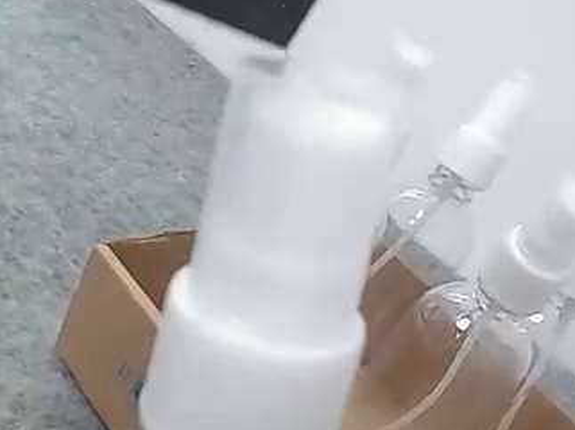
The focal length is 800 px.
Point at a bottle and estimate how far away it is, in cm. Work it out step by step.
Position in the image: (455, 361)
Opposite edges: (420, 299), (532, 355)
Apparent span = sqrt((532 - 420)^2 + (355 - 299)^2) = 125 px
True span ≈ 3.9 cm
Depth = focal length * true span / apparent span = 800 * 3.9 / 125 = 25.0 cm
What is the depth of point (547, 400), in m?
0.323
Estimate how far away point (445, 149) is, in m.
0.306
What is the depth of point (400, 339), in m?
0.362
